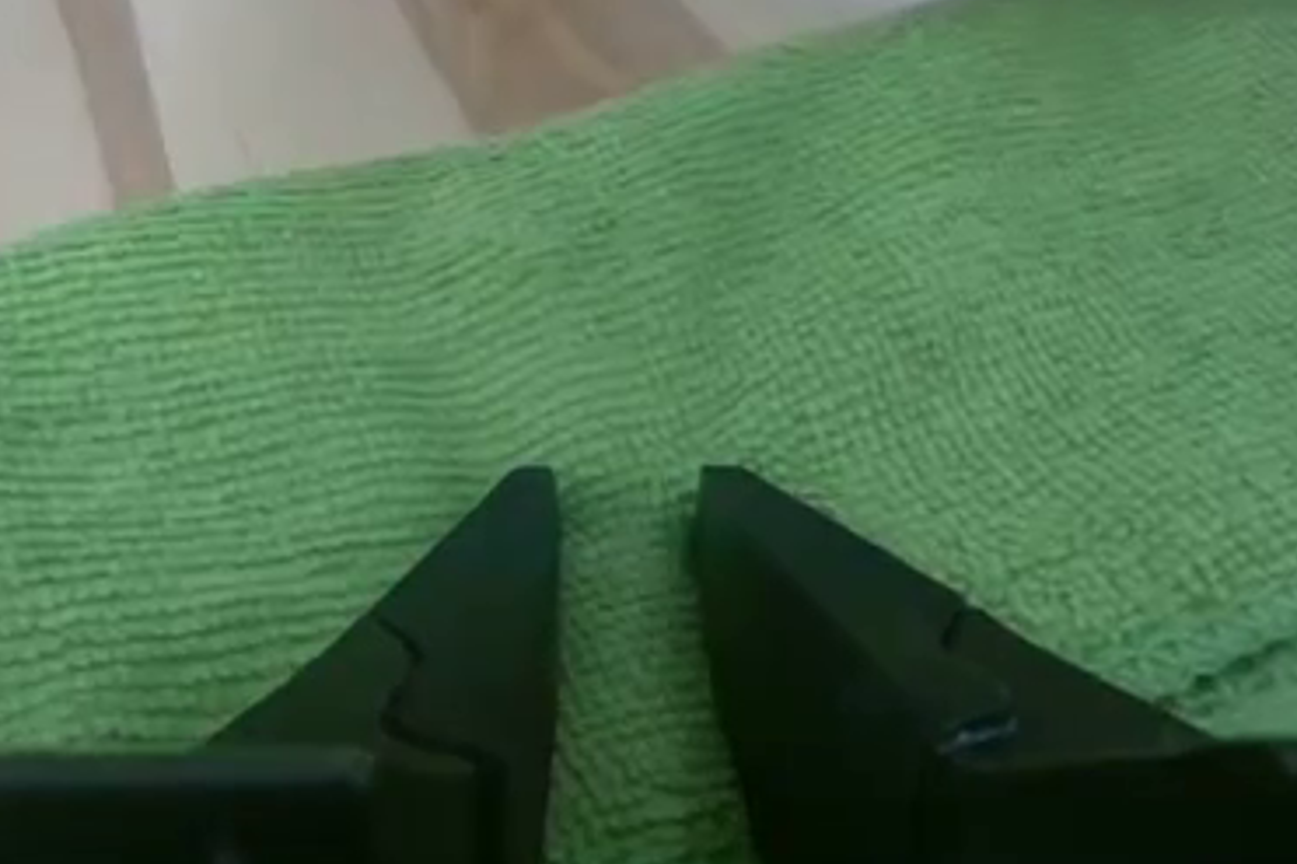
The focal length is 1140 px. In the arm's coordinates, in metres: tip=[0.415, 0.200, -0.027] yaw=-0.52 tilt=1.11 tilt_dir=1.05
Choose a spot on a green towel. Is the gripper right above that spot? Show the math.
Green towel: pixel (798, 344)
Where the gripper would land: (626, 508)
Error right in the picture ≈ 0.017 m
Error up in the picture ≈ 0.016 m
Picture right, in the arm's axes = (cos(yaw), sin(yaw)) = (cos(-0.52), sin(-0.52)) = (0.868, -0.497)
Picture up, in the arm's axes = (-sin(yaw), cos(yaw)) = (0.497, 0.868)
Move = error right * picture right + error up * picture up = 0.017 * (0.868, -0.497) + 0.016 * (0.497, 0.868) = (0.023, 0.005) m
Goal = tip + move = (0.415, 0.200) + (0.023, 0.005) = (0.438, 0.205) m
Length of the move = sqrt(0.023^2 + 0.005^2) = 0.024 m
Lined up (within 0.02 m)? 0.024 >= 0.02, so no
